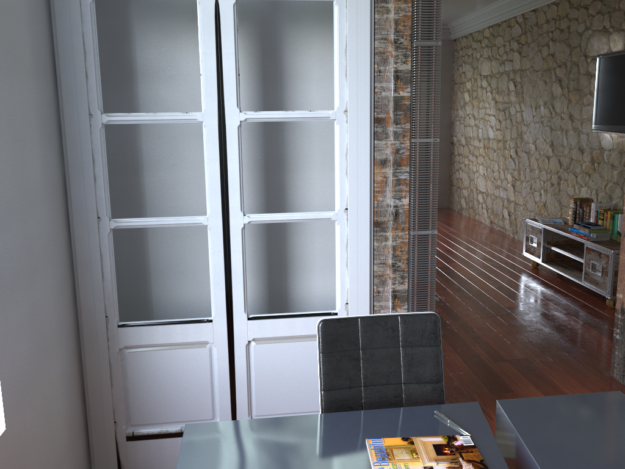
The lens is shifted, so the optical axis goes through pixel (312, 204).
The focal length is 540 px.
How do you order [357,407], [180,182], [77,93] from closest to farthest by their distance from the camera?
1. [357,407]
2. [77,93]
3. [180,182]

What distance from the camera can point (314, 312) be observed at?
2.41m

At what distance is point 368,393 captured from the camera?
182 cm

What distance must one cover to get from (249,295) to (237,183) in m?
0.71

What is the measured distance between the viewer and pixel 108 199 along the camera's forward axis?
2230mm

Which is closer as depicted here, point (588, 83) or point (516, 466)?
point (516, 466)

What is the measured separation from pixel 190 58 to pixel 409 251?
1333 mm

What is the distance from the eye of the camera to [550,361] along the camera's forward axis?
3.50 meters

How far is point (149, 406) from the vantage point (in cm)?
239

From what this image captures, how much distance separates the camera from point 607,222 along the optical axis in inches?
185

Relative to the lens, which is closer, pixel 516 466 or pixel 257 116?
pixel 516 466

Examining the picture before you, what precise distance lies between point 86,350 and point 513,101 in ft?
20.1

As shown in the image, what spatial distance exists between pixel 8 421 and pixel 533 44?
6.42 metres

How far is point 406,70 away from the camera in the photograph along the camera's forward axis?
226cm

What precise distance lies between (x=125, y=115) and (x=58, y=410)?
1.16 meters

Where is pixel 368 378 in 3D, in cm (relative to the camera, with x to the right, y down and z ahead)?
(19, 59, 183)

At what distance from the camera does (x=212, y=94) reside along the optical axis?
219 centimetres

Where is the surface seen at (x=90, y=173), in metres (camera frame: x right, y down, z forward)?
(-0.90, -0.12, 2.18)

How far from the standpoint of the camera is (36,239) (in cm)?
190

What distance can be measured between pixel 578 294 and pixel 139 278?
3.87m

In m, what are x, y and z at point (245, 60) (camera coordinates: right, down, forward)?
(-0.32, -0.67, 2.53)

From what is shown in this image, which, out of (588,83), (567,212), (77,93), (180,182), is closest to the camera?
(77,93)

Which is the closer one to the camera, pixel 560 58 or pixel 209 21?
pixel 209 21
